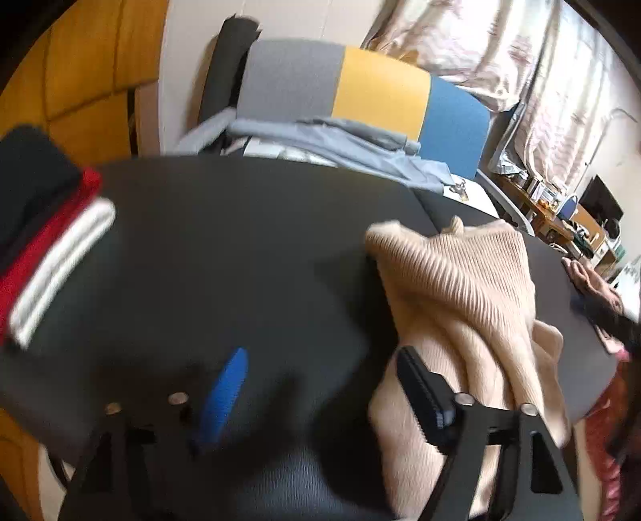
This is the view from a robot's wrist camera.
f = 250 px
Estimate the camera's range to pixel <455, 157>.
a) 90.8 cm
b) 14.0 cm
c) 48.7 cm
d) 26.1 cm
a
Estimate the camera's range to pixel <331, 386>.
a) 10.9 cm
b) 55.1 cm
c) 18.8 cm
d) 32.1 cm
c
Estimate the camera's range to pixel <421, 111>.
a) 321.6 cm
b) 78.4 cm
c) 38.7 cm
d) 158.8 cm
b
Estimate the camera's range to pixel <255, 111>.
a) 42.2 cm
b) 77.0 cm
b
Estimate the camera's range to pixel <457, 396>.
a) 7.6 cm
b) 5.1 cm
a
Estimate the camera's range to pixel <142, 317>.
a) 10.5 cm
b) 32.9 cm
c) 58.2 cm
d) 18.6 cm
d
What's the camera depth reading for pixel <298, 394>?
a) 17.8 cm
b) 11.9 cm
a
What's the length of the vector from pixel <142, 317> to pixel <421, 111>?
a) 51.4 cm
b) 23.6 cm
c) 111.6 cm
c
